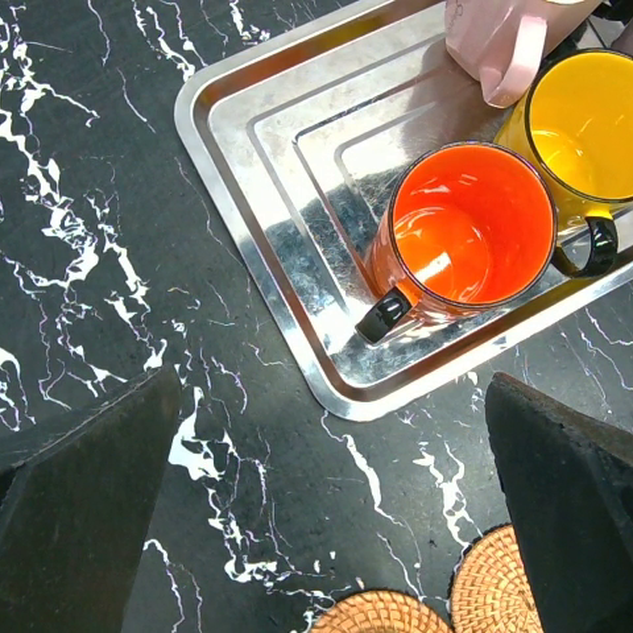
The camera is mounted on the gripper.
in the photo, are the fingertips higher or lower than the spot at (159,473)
In the photo, the fingertips appear higher than the spot at (159,473).
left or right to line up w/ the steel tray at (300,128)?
Left for the steel tray at (300,128).
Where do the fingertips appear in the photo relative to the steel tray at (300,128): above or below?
In the photo, the fingertips are below the steel tray at (300,128).
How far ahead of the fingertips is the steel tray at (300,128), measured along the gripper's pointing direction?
Approx. 0.246 metres.
